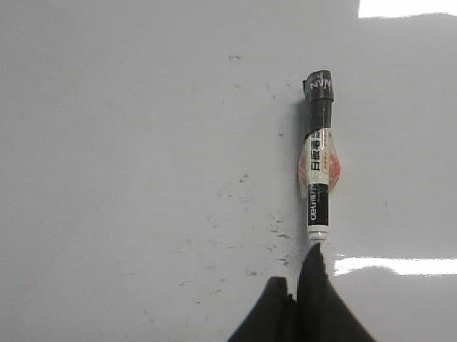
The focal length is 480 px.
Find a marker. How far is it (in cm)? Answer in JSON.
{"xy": [318, 157], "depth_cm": 32.0}
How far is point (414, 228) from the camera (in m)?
0.336
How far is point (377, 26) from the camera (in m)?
0.364
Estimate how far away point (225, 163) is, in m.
0.345
